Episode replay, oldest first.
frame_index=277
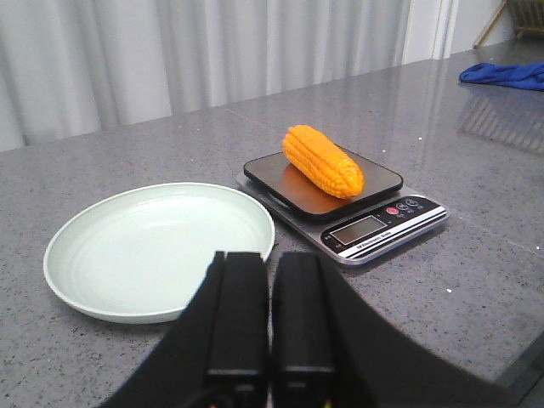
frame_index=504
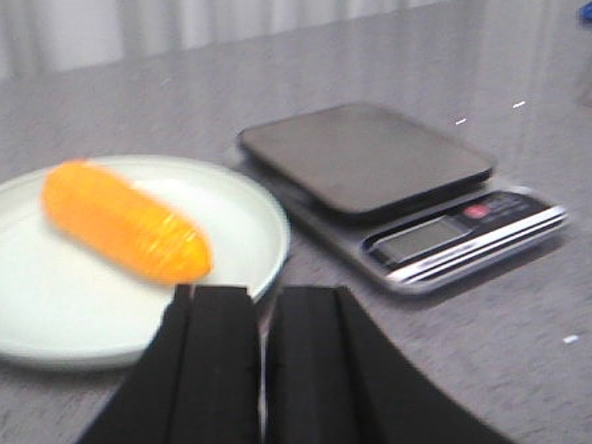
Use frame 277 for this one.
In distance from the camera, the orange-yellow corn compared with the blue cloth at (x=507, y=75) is closer.
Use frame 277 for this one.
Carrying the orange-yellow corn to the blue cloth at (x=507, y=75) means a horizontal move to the right in the frame.
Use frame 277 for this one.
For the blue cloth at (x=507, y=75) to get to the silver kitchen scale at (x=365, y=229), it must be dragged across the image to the left.
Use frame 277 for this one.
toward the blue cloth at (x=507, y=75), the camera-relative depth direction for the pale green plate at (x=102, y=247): farther
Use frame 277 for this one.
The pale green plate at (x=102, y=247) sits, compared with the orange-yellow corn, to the left in the photo.
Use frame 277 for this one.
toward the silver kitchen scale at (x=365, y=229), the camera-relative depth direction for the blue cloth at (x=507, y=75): closer
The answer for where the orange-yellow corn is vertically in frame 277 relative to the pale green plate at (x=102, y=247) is up.
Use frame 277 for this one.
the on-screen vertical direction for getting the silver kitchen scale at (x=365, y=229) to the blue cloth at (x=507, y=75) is up
